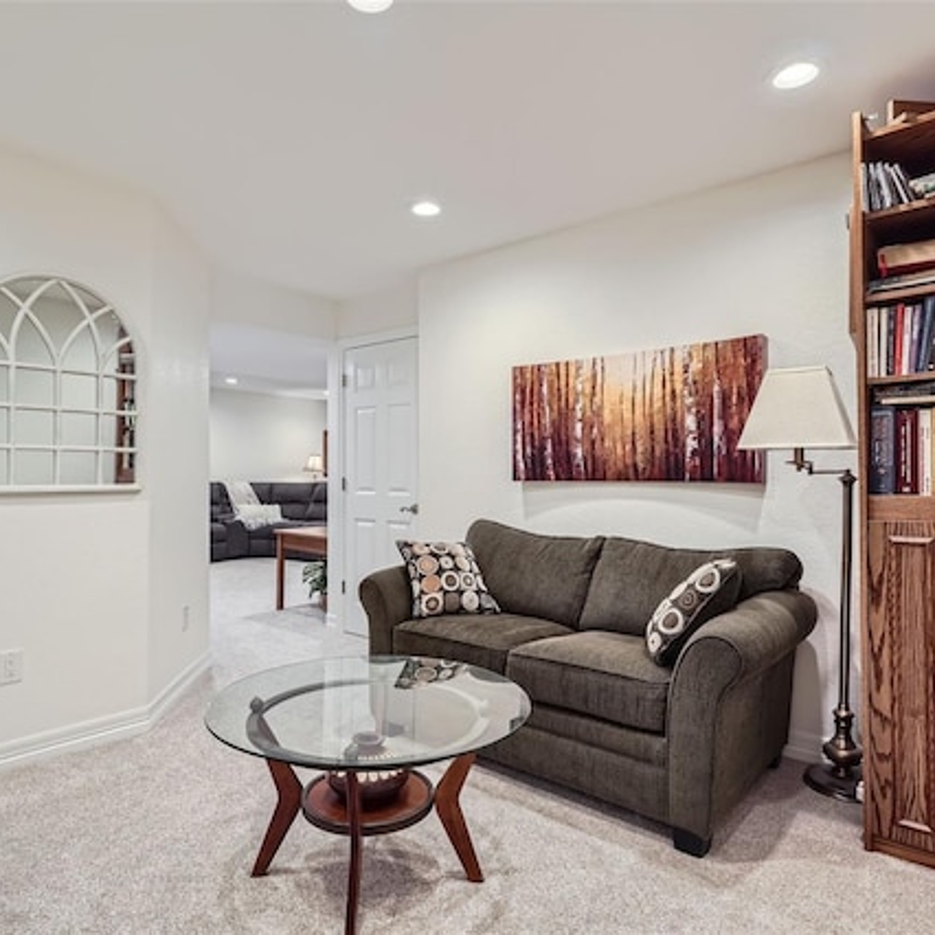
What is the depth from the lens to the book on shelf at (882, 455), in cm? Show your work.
Edge pixels: (883, 406), (882, 494)
Real size across the line of sight ≈ 25.9 cm
Size in the image = √((883 − 882)² + (494 − 406)²) = 88 px
Focal length ≈ 680 px
Distance = focal length × real size / size in the image = 680 × 25.9 / 88 = 200.1 cm
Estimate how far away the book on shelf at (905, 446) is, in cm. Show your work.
Edge pixels: (906, 409), (906, 493)
Real size across the line of sight ≈ 24.3 cm
Size in the image = 493 − 409 = 84 px
Distance = focal length × real size / size in the image = 680 × 24.3 / 84 = 196.7 cm
